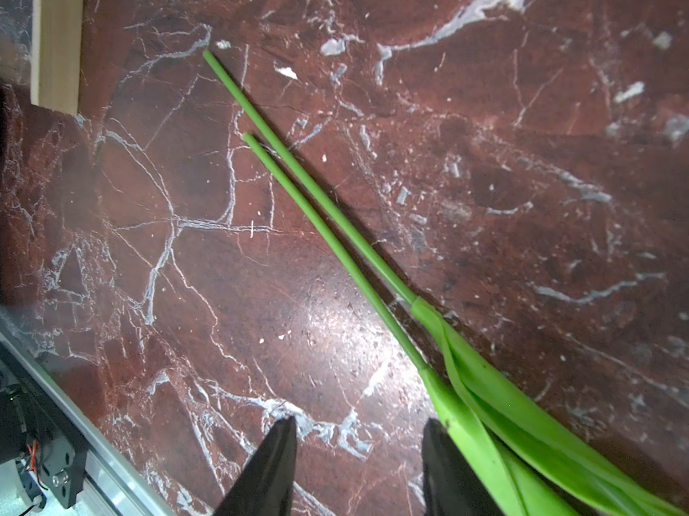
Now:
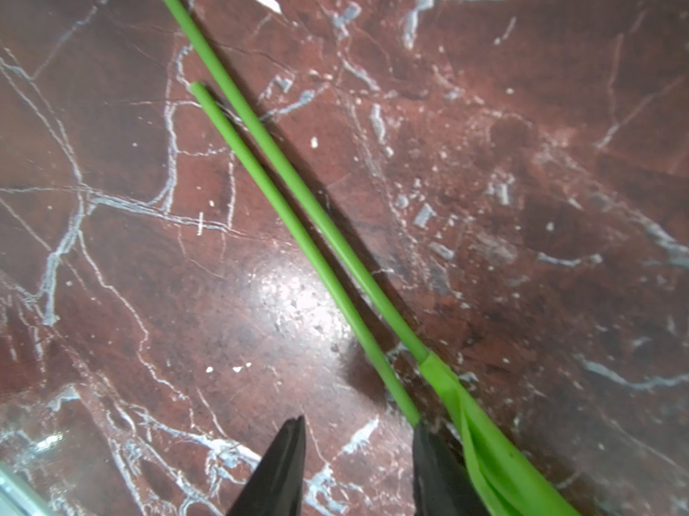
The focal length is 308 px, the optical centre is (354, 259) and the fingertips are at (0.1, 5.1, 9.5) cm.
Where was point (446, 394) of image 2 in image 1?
[435, 332]
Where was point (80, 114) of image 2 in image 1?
[174, 167]
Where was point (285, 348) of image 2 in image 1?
[315, 314]
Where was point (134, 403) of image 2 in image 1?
[208, 378]
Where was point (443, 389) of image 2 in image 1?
[433, 328]
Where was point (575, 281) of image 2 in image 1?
[517, 225]
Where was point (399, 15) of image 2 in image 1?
[371, 66]
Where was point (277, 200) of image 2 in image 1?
[302, 202]
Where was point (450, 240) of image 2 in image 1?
[423, 210]
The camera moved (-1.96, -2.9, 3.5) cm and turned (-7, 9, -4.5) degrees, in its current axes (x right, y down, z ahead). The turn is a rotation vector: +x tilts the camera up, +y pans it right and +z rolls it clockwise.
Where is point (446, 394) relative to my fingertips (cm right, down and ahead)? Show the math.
Same point in image 1: (435, 332)
Lens distortion: small
Without the rotation = (435, 332) rotated by (7, -9, 4.5) degrees = (380, 296)
Parallax in y = 296 - 394 = -98 px
Pixels from centre = 296 - 259 = 37 px
Depth = (focal length * move down - pixels from centre * move ahead) / parallax = (308 * (-2.9) - 37 * 3.5) / (-98) = (-893.2 - 129.5) / (-98) = -1022.7 / (-98) = 10.4 cm
Right of the camera: about 3.1 cm
Down from the camera: about 4.3 cm
From the fingertips = (right, down, depth) - fingertips = (3.1, 4.3, 10.4) - (0.1, 5.1, 9.5) = (3.0, -0.8, 0.9) cm
Would closing now pinch that exact spot? maybe
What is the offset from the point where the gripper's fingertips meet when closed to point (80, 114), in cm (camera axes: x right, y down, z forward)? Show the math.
Same point in image 1: (174, 167)
Lens distortion: small
Without the rotation = (174, 167) rotated by (7, -9, 4.5) degrees = (101, 92)
Parallax in y = 92 - 114 = -22 px
Pixels from centre = 92 - 259 = -167 px
Depth = (focal length * move down - pixels from centre * move ahead) / parallax = (308 * (-2.9) - (-167) * 3.5) / (-22) = (-893.2 - (-584.5)) / (-22) = -308.7 / (-22) = 14.0 cm
Right of the camera: about -12.5 cm
Down from the camera: about -6.2 cm
From the fingertips = (right, down, depth) - fingertips = (-12.5, -6.2, 14.0) - (0.1, 5.1, 9.5) = (-12.6, -11.3, 4.5) cm
Would closing now pinch that exact spot? no
